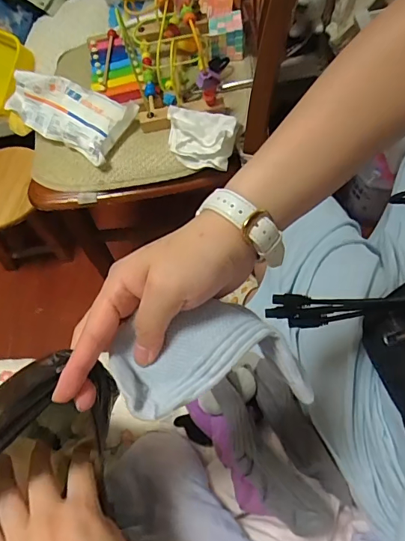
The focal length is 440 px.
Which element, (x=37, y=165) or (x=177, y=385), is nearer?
(x=177, y=385)

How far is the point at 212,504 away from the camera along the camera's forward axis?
44.4cm

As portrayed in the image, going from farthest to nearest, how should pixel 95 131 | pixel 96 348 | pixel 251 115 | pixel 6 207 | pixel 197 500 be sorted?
pixel 6 207
pixel 251 115
pixel 95 131
pixel 197 500
pixel 96 348

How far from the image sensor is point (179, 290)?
0.24m

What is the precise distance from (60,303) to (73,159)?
530 mm

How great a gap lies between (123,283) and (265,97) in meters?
0.68

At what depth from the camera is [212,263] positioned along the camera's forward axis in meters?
0.25

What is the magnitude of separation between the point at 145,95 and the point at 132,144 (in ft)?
0.35

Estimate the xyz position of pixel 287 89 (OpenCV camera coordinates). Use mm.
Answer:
(242, -520, 1249)

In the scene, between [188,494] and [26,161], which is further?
[26,161]

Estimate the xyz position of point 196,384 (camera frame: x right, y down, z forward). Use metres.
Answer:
(-0.004, 0.065, 0.254)

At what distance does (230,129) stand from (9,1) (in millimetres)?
796

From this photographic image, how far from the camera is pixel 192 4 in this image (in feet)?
2.47

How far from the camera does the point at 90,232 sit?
0.92 m

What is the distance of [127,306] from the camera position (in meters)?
0.26

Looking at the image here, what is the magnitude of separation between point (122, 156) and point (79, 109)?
10.9 centimetres

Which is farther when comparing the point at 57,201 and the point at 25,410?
the point at 57,201

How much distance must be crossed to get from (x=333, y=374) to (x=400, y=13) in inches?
14.29

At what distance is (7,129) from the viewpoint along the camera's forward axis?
1087 millimetres

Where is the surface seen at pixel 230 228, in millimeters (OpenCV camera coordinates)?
(16, -24, 253)

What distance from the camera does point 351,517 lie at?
47.9 centimetres

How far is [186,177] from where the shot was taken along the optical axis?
2.415ft

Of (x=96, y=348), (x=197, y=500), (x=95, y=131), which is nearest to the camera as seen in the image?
(x=96, y=348)
